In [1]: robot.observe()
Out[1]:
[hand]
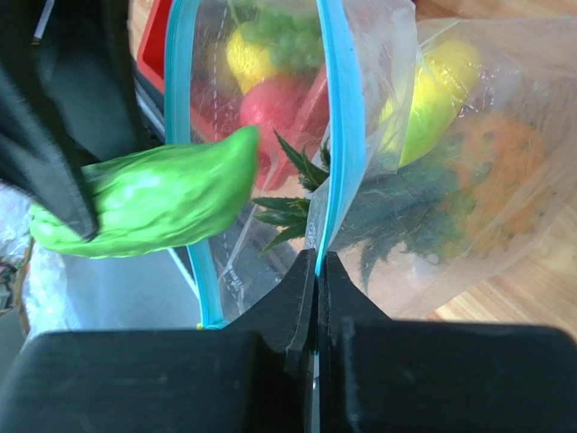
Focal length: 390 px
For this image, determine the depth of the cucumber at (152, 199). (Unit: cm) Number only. 14.9
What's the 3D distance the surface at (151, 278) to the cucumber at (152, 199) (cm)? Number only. 51.1
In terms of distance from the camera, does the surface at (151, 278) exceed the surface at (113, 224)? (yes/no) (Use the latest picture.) yes
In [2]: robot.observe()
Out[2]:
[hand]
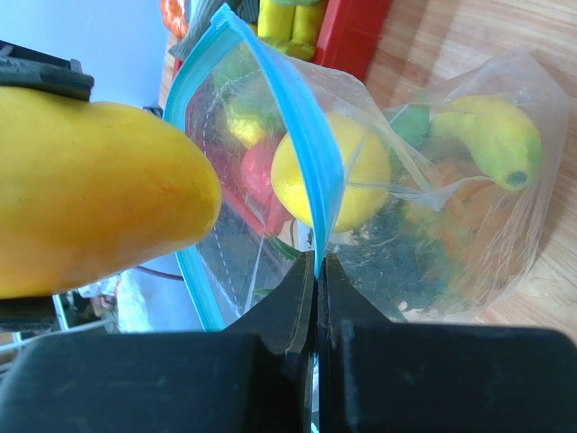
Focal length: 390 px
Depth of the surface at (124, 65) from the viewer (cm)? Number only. 79.3
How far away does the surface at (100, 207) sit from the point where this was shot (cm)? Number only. 12.4
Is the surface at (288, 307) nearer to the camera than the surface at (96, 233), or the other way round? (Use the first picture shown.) surface at (288, 307)
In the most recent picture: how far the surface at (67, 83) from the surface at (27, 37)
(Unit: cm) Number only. 74.4
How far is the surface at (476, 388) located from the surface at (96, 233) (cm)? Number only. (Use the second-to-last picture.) 16.3
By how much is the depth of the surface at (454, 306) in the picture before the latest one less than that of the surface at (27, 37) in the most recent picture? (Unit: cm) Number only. 38.0
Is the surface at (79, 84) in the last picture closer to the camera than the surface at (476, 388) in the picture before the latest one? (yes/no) no
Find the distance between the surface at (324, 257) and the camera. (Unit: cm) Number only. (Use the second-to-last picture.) 12.8
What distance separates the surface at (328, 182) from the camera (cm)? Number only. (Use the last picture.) 11.8
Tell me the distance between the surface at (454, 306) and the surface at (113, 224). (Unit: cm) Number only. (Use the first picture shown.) 27.0
